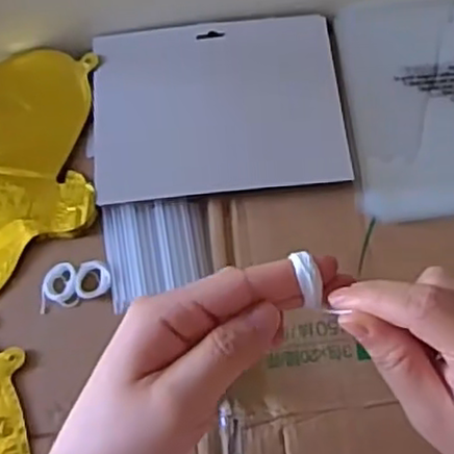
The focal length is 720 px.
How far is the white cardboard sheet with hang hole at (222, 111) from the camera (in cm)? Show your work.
Endpoints: (92, 122), (341, 97)
Actual size ≈ 19.9 cm
Size in pixels = √((341 - 92)² + (122 - 97)²) = 250 px
Depth = focal length × actual size / size in pixels = 720 × 19.9 / 250 = 57.3 cm
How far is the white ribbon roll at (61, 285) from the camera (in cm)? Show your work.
Endpoints: (60, 262), (59, 306)
Actual size ≈ 3.2 cm
Size in pixels = √((60 - 59)² + (306 - 262)²) = 44 px
Depth = focal length × actual size / size in pixels = 720 × 3.2 / 44 = 52.4 cm
